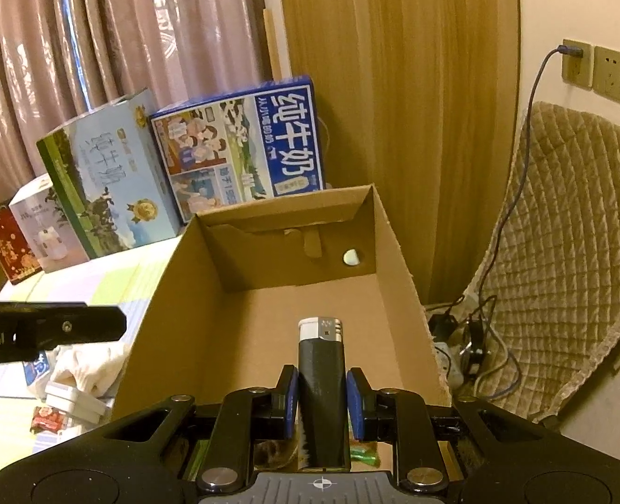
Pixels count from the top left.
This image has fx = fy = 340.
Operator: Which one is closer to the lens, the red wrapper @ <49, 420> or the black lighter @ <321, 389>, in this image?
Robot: the black lighter
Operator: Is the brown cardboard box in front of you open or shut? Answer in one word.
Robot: Open
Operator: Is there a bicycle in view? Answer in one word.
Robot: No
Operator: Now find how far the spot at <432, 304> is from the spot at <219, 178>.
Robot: 0.703 meters
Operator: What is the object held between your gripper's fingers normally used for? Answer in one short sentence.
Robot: It is used to make a flame for lighting things.
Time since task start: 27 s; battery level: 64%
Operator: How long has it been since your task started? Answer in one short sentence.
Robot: It has been 27 seconds since my task started.
